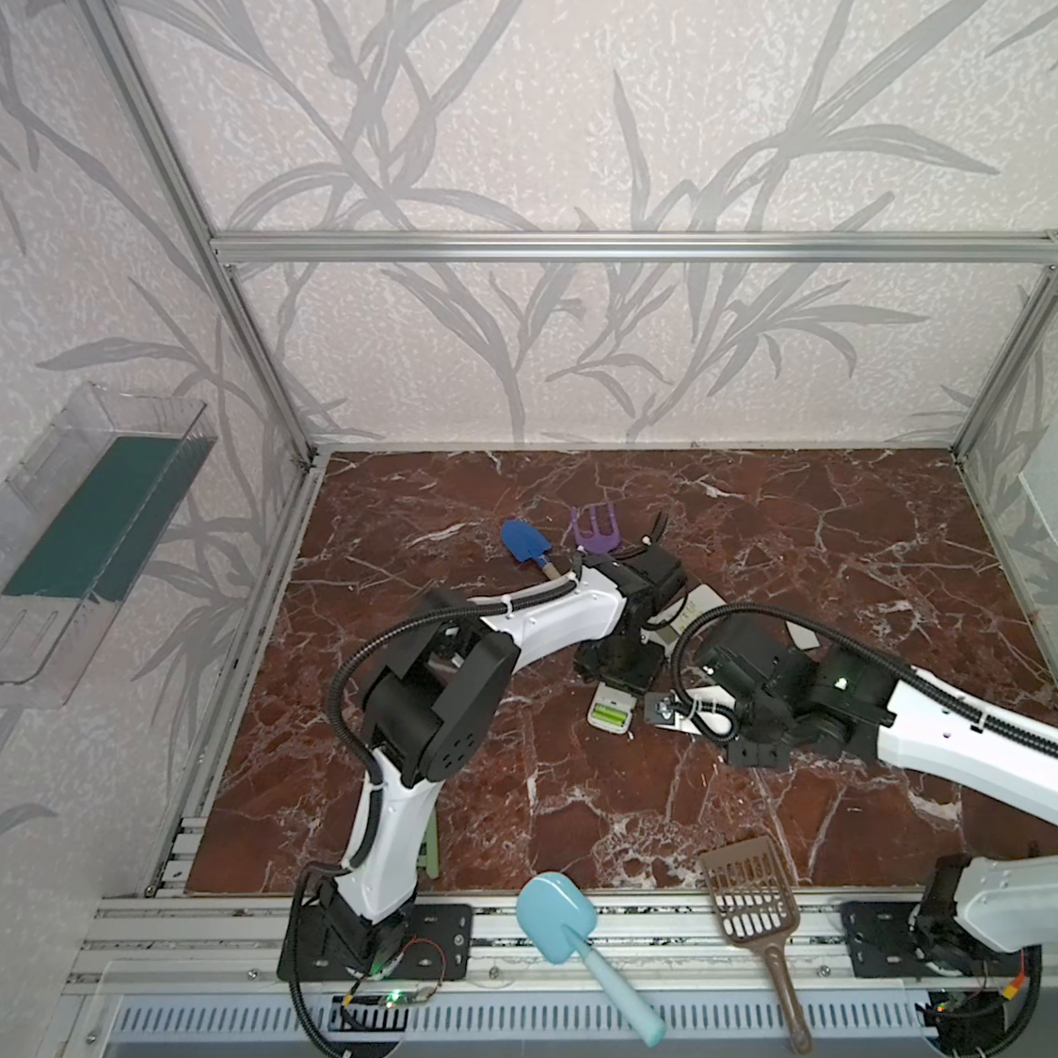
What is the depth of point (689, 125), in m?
0.88
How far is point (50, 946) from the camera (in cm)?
71.8
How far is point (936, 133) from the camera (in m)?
0.88
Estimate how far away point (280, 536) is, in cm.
119.1
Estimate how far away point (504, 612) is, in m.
0.57
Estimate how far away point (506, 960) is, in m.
0.75
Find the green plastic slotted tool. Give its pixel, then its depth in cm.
(432, 861), 81.0 cm
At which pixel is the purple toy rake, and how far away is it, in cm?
(596, 541), 111.8 cm
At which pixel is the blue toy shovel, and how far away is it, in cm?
(525, 543), 111.1 cm
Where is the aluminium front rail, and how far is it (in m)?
(180, 942), 0.773 m
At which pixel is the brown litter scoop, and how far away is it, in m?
(751, 889), 0.793 m
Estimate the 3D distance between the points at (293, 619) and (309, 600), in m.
0.04
